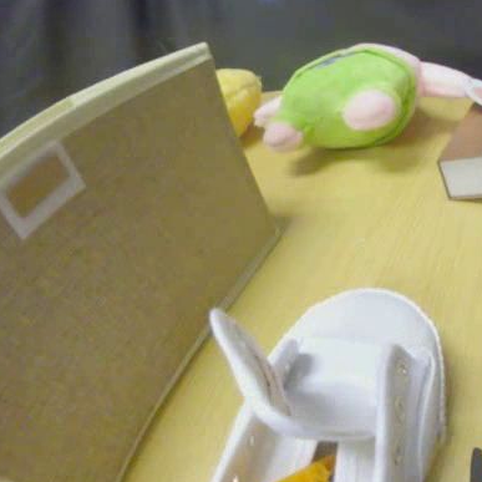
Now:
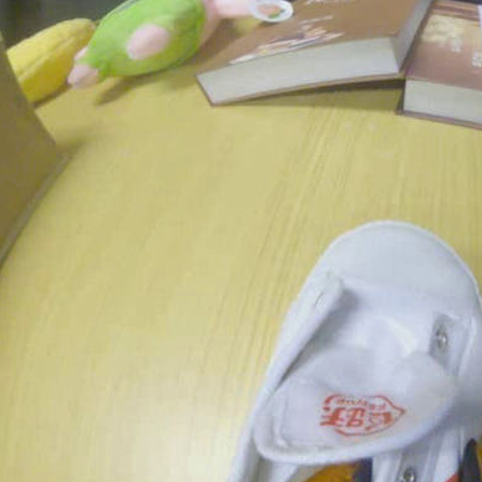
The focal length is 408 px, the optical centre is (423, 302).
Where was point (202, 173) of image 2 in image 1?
[471, 275]
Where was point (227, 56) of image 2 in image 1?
[461, 143]
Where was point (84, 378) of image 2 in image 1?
out of view
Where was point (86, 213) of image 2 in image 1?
[318, 302]
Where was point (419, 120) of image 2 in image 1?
out of view
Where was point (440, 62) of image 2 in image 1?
out of view
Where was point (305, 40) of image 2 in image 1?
out of view
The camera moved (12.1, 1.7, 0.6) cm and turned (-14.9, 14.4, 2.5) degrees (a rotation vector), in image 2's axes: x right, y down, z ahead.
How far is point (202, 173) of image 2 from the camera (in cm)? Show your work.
Match in image 1: (471, 275)
Lens distortion: too large to triangulate
Depth ~ 25.0 cm
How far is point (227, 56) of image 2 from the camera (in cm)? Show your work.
Match in image 1: (461, 143)
Lens distortion: too large to triangulate
Depth ~ 25.6 cm
